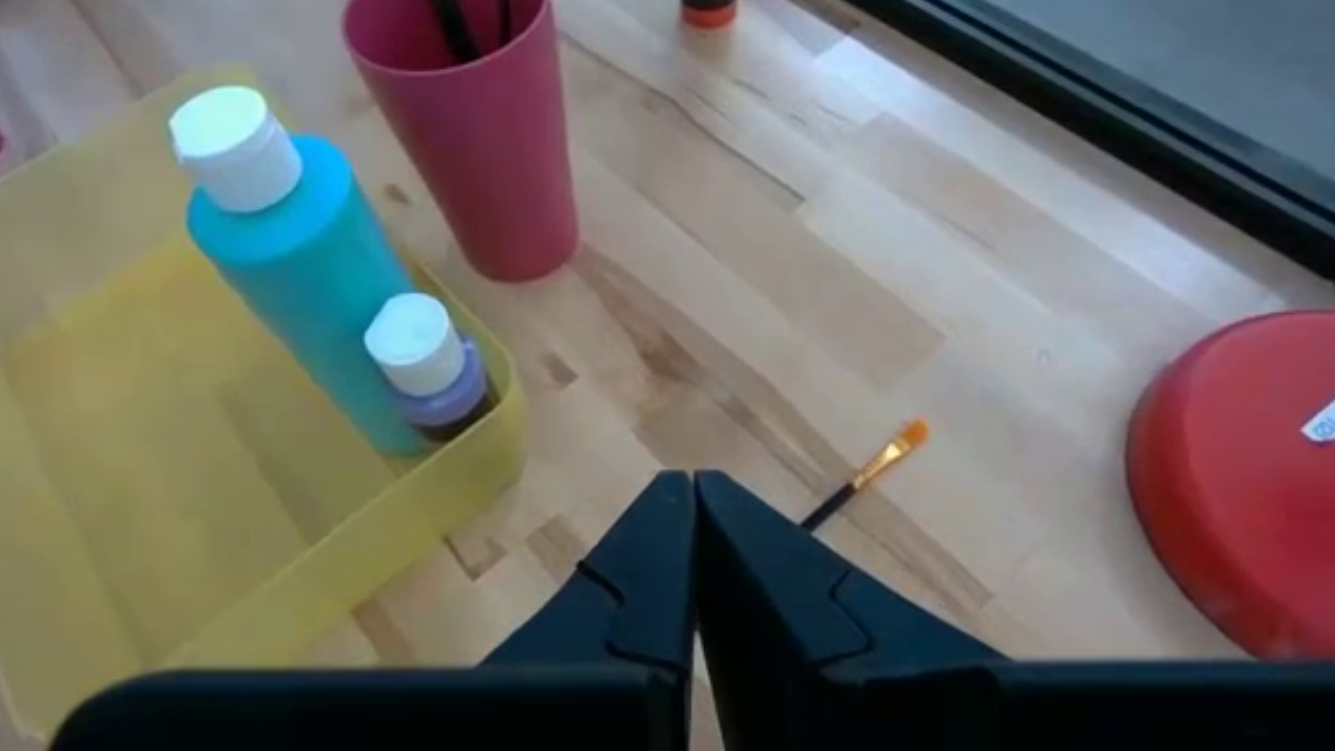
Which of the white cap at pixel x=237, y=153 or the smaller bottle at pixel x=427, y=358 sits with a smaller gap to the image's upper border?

the white cap

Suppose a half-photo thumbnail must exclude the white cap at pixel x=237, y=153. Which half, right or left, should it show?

right

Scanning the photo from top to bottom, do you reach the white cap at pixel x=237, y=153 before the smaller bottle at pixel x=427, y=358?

yes

